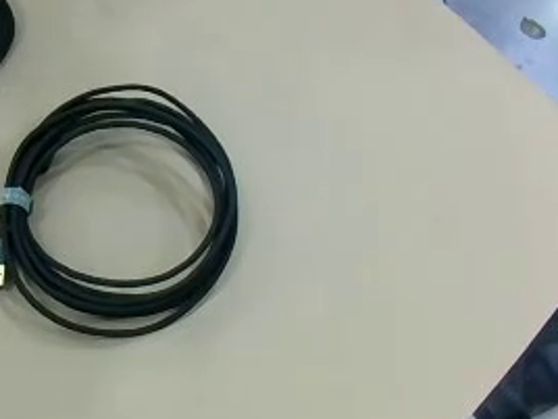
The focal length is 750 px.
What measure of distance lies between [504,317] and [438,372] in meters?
0.07

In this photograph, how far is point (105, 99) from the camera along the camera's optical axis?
18.59 inches

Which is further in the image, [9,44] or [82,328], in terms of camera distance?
[9,44]

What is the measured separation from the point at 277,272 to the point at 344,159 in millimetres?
101

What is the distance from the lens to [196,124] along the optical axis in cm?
47.4

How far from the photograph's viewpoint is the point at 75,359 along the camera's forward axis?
1.332ft

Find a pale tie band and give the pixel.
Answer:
(19, 201)

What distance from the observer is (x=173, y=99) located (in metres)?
0.48

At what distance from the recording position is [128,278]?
43.8 cm

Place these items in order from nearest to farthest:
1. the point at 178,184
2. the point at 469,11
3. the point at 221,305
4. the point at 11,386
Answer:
the point at 11,386 → the point at 221,305 → the point at 178,184 → the point at 469,11

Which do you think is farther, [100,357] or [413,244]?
[413,244]

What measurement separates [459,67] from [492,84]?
3.0 centimetres

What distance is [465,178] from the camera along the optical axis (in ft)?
1.76

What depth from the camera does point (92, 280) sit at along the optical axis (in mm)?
413

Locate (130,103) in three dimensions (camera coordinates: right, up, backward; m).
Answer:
(-0.094, 0.069, -0.473)

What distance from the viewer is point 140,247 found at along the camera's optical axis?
17.68 inches

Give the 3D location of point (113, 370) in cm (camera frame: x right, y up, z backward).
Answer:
(-9.2, -9.0, -40.9)

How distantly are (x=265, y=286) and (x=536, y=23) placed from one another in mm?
1861
